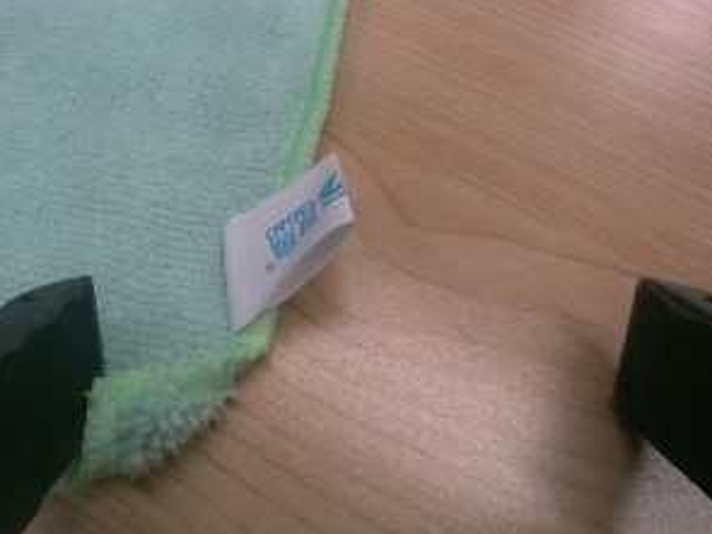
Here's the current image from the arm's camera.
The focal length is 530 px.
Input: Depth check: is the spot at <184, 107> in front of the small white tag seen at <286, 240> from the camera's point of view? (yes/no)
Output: no
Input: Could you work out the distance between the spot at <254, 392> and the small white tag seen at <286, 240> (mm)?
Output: 29 millimetres
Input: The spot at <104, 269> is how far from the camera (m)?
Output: 0.103 metres
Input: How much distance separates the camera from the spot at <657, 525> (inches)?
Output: 3.7 inches
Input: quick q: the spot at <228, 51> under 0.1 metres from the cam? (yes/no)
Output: no
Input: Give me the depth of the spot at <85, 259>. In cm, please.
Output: 10.4 centimetres
